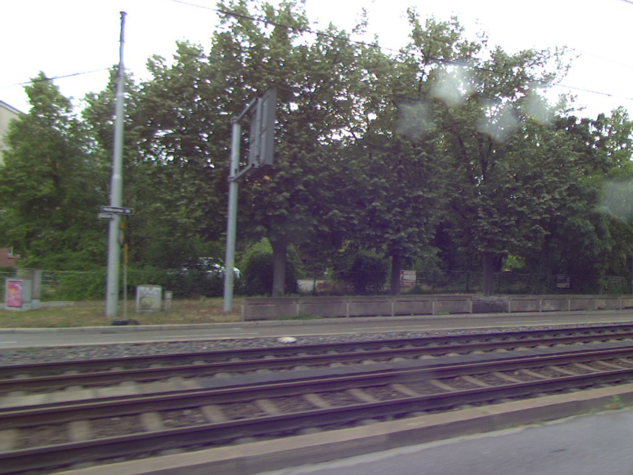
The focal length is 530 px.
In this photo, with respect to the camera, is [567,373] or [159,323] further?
[159,323]

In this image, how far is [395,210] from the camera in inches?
928

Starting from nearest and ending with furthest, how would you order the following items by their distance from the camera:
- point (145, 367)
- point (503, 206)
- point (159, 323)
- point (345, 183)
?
point (145, 367), point (159, 323), point (345, 183), point (503, 206)

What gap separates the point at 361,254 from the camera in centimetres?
2937

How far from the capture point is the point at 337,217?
923 inches

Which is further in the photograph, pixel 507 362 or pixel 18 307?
pixel 18 307

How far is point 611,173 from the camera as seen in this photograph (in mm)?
29426

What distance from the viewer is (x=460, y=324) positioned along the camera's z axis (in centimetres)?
1703

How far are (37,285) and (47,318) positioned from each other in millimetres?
3208

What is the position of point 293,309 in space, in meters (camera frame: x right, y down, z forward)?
(-0.80, 2.62, 20.14)

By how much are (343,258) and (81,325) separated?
36.9ft

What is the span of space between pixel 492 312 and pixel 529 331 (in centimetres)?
1029

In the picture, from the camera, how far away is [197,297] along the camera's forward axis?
79.5ft

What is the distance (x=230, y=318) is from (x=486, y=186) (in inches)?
593

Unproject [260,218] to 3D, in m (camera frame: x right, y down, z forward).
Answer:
(-2.30, -0.74, 22.73)

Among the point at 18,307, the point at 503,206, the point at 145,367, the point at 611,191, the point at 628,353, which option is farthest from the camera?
the point at 611,191

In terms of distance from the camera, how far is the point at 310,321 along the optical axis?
19.6m

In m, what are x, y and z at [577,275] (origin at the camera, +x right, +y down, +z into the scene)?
(18.44, 2.52, 35.45)

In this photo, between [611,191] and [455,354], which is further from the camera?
[611,191]

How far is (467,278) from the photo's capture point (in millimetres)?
35770

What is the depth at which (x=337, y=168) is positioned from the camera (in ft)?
85.9

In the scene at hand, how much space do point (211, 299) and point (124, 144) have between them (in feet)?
22.2

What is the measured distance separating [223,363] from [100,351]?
3.31 m
